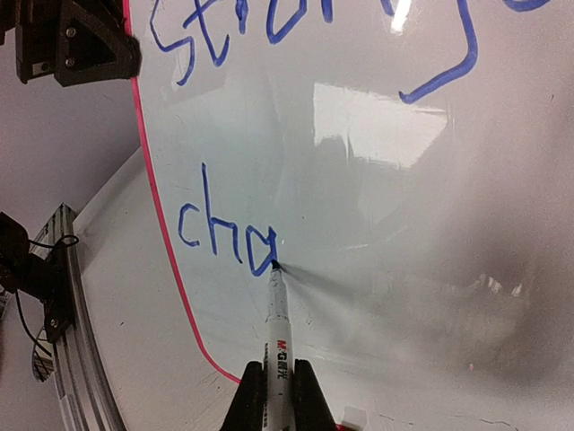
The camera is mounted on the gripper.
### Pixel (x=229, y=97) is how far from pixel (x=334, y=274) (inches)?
3 inches

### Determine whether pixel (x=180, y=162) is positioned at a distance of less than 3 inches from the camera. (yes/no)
No

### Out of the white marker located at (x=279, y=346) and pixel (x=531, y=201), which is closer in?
Pixel (x=531, y=201)

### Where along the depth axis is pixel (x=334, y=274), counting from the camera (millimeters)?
123 millimeters

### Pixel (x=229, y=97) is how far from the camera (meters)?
0.12 meters

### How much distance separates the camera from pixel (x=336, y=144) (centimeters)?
10 centimeters

